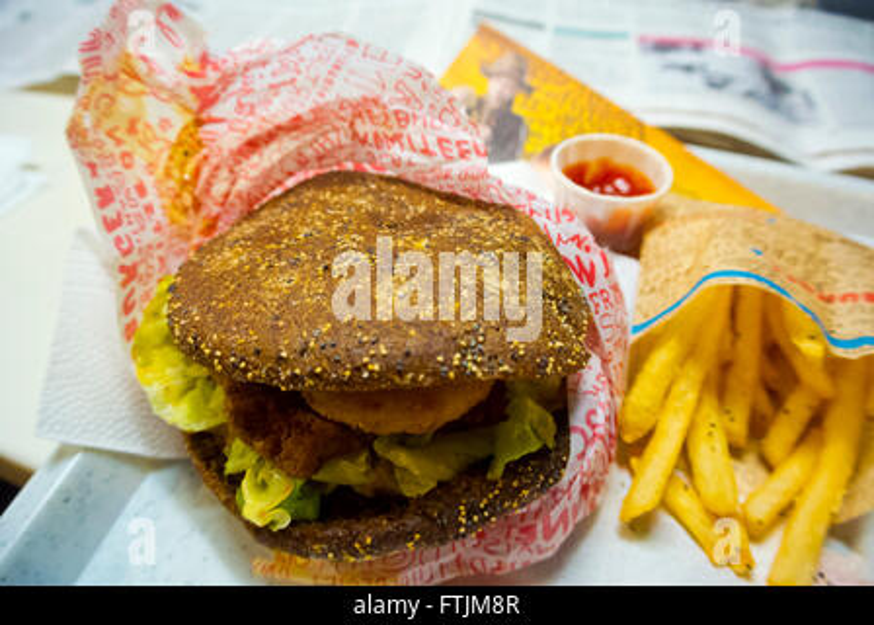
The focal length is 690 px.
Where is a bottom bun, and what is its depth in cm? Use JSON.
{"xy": [397, 514], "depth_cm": 18.7}
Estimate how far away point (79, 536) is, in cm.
20.8
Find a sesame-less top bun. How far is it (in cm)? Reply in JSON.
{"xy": [301, 282], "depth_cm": 17.5}
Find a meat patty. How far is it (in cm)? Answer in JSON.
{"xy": [313, 430], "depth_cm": 18.5}
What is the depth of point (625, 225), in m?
0.265
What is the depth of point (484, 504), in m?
0.186
